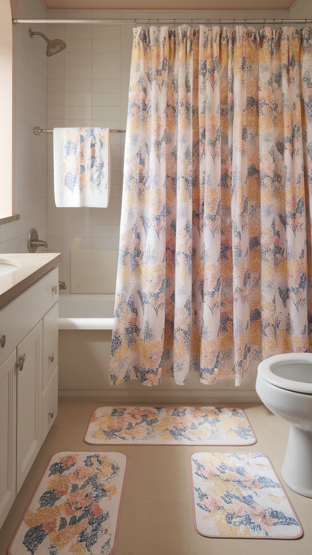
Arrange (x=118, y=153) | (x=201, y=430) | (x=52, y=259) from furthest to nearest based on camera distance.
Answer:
(x=118, y=153) → (x=201, y=430) → (x=52, y=259)

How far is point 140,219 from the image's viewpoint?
2.38 meters

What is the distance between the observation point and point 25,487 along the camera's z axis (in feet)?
5.90

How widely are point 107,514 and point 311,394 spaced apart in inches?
34.2

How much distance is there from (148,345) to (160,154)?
3.29ft

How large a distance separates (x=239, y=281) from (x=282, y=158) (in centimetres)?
69

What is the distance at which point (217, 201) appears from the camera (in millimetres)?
2310

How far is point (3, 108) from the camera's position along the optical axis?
7.98ft

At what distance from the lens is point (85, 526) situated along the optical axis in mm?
1582

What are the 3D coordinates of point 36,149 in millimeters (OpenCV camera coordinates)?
(-794, -856, 2988)

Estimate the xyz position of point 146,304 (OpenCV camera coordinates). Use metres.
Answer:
(-0.05, 0.14, 2.36)

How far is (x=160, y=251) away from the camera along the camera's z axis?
2333 millimetres

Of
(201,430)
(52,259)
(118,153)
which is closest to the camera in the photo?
(52,259)

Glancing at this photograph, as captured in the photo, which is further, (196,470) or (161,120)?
(161,120)

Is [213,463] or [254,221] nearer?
[213,463]

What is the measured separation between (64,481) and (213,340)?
996 millimetres

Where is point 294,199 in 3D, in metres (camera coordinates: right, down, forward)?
(0.72, -0.40, 2.32)

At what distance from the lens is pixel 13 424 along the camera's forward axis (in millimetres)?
1444

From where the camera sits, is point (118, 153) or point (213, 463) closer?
point (213, 463)

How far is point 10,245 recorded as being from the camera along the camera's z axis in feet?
8.22

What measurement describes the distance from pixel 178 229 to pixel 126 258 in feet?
1.03

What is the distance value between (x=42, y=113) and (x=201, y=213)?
1489 mm

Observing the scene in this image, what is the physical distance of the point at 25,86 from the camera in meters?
2.69
